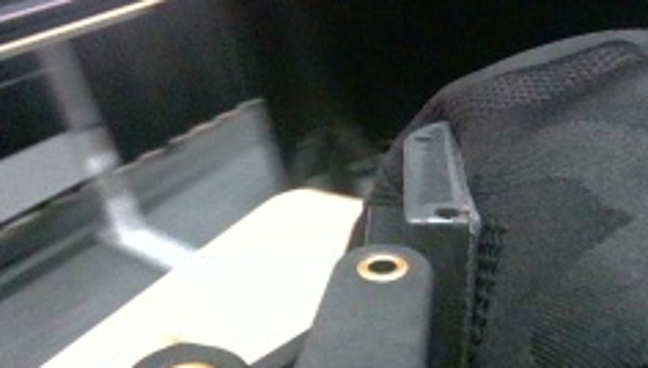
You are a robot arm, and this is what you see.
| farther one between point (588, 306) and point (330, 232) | Point (330, 232). |
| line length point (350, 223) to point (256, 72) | 1029 mm. |
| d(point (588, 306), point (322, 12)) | 1480 mm. |
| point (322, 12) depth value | 1477 mm. |
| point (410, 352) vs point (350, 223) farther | Point (350, 223). |
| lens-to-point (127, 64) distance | 2301 mm. |
